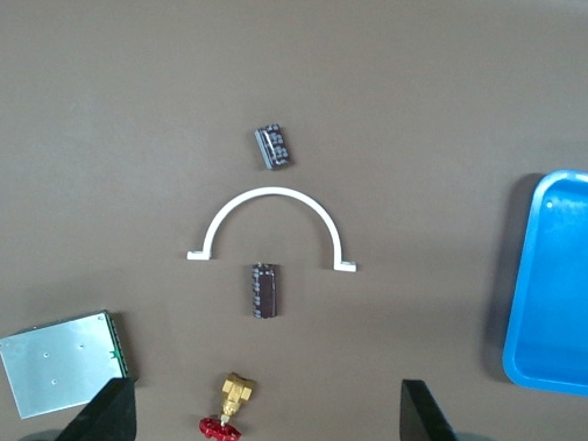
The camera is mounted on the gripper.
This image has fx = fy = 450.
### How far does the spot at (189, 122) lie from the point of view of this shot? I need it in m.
Looks like 0.54 m.

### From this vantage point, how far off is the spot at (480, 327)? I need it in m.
The spot at (480, 327) sits about 0.56 m away.

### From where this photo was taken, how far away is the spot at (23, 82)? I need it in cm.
It's 54 cm away.

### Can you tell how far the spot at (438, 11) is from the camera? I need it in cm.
54 cm or so.

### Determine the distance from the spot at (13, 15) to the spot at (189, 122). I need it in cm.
Looks like 24 cm.

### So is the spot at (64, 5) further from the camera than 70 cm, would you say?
no

